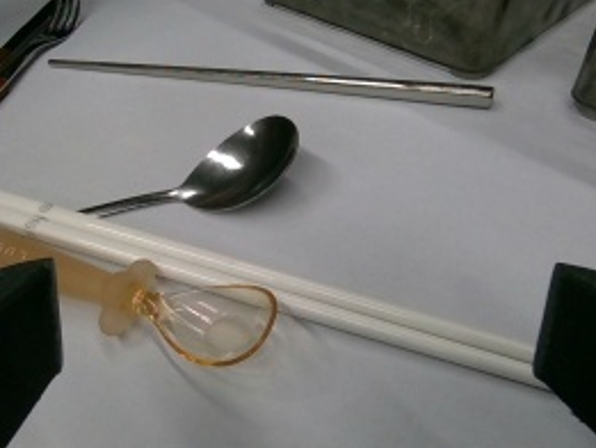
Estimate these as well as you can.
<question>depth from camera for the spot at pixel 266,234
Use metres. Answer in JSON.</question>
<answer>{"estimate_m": 0.18}</answer>
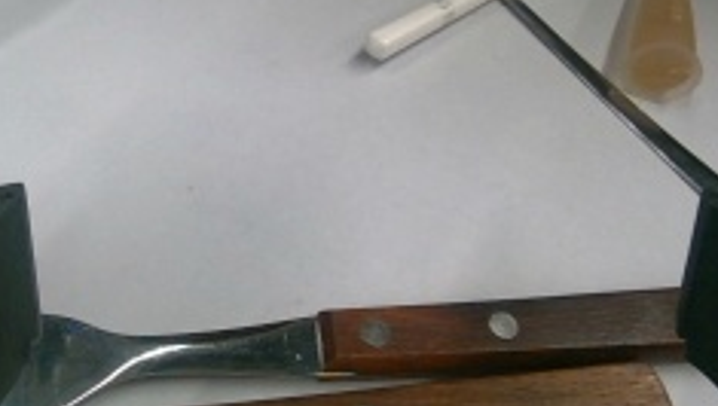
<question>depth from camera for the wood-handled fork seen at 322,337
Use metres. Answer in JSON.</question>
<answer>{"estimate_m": 0.13}</answer>
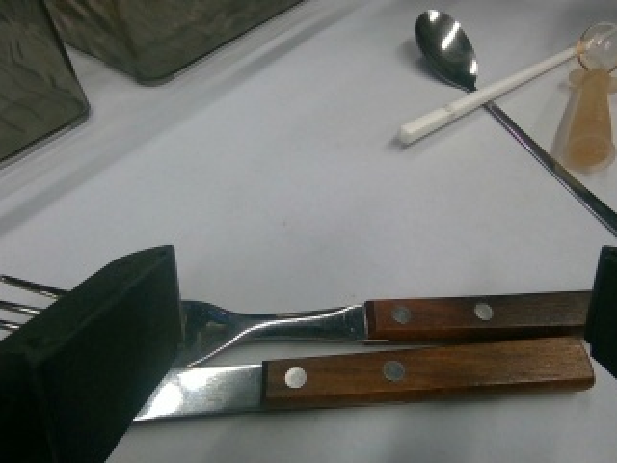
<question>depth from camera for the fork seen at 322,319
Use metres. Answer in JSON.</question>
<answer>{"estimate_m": 0.13}</answer>
